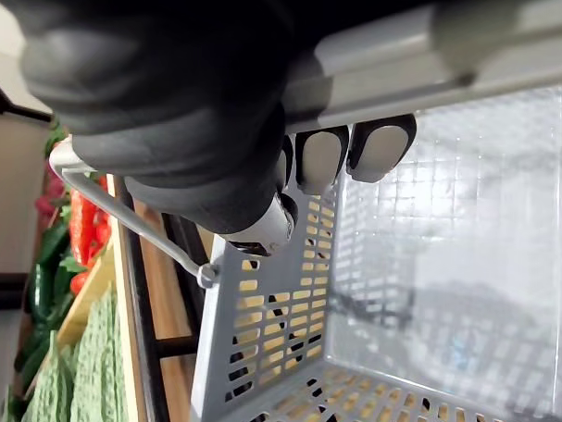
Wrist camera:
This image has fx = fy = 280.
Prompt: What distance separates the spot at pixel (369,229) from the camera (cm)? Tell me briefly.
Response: About 31.4 centimeters.

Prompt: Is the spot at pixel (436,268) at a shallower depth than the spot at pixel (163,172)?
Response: nope

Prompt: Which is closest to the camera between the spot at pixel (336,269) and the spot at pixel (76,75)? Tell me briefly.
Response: The spot at pixel (76,75), by the look of it.

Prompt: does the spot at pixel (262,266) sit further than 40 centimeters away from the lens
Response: nope

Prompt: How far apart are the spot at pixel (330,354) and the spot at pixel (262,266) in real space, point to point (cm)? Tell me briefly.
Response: Best guess: 15.9 centimeters.

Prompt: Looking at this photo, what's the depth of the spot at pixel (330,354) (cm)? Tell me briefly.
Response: Maybe 31.2 centimeters.

